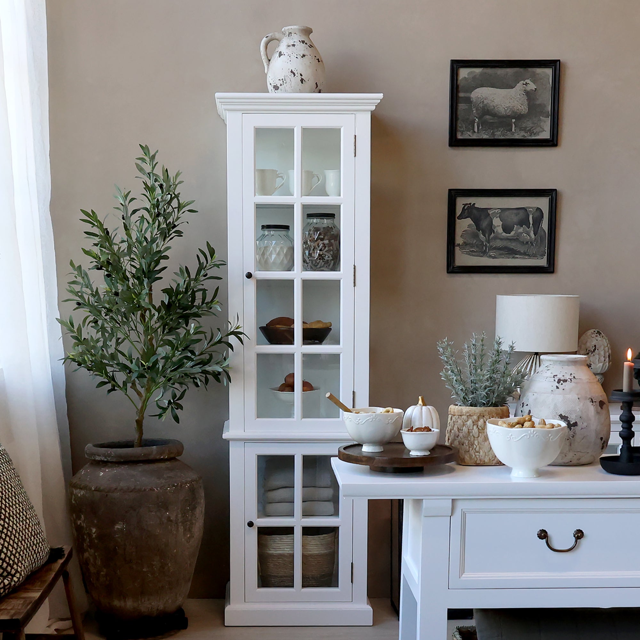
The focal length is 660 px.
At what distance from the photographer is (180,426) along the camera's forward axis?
9.63ft

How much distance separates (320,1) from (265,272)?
1255mm

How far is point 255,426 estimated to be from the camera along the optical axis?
262 centimetres

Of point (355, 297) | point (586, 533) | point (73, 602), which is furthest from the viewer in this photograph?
point (355, 297)

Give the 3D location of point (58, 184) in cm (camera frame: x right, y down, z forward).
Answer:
(-114, -59, 288)

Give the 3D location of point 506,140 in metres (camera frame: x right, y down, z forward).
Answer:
(0.82, -0.79, 2.91)

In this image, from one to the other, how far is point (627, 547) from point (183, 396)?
1.92 metres

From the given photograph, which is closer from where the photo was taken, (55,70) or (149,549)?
(149,549)

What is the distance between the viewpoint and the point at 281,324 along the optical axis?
261cm

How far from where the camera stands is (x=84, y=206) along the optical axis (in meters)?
2.88

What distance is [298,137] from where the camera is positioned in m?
2.57

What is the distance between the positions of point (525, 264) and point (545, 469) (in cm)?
165

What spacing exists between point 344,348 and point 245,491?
699mm

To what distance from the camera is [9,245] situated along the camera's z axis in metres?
2.41

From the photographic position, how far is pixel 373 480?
1.36m

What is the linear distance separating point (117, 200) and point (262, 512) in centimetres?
147

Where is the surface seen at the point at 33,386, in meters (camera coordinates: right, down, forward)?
(-1.09, 0.25, 2.51)

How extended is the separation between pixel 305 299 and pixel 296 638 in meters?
1.32

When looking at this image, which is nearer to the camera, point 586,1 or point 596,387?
point 596,387

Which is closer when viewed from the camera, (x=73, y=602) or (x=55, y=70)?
(x=73, y=602)

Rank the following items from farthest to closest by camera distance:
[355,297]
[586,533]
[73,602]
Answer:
[355,297] → [73,602] → [586,533]

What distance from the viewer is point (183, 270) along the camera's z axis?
265cm

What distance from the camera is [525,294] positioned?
9.77 feet
